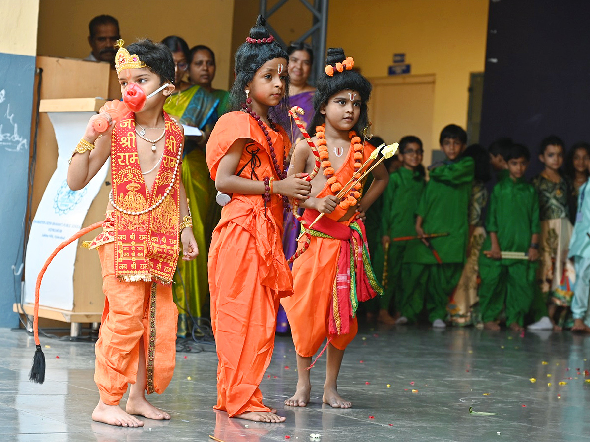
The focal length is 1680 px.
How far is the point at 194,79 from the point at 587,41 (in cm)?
672

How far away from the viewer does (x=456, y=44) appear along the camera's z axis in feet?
69.8

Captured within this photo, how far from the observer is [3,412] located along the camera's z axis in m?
6.36

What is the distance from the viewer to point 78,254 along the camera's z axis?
1058cm

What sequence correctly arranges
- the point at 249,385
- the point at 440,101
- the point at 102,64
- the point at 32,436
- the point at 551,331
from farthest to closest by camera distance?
the point at 440,101 → the point at 551,331 → the point at 102,64 → the point at 249,385 → the point at 32,436

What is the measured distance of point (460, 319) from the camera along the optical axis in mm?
16311

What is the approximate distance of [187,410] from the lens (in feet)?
22.8

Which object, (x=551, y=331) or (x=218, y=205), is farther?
(x=551, y=331)

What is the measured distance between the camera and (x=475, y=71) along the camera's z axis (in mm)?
20891

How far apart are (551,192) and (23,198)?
6583mm

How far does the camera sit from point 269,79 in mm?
7084

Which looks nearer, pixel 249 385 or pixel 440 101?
pixel 249 385

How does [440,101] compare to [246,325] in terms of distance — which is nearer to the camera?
[246,325]

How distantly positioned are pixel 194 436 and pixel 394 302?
36.1 ft

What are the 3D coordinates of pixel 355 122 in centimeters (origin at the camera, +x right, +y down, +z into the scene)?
(29, -47, 790)

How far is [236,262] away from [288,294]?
36 cm

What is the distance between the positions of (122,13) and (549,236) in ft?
15.9

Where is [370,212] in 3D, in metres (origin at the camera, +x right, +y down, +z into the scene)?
(0.77, -0.08, 16.95)

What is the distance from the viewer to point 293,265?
26.2ft

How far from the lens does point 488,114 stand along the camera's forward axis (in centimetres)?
1902

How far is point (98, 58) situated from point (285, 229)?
210 cm

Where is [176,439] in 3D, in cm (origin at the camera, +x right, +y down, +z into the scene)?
(-42, 76, 588)

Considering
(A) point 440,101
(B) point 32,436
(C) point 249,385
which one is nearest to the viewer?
(B) point 32,436
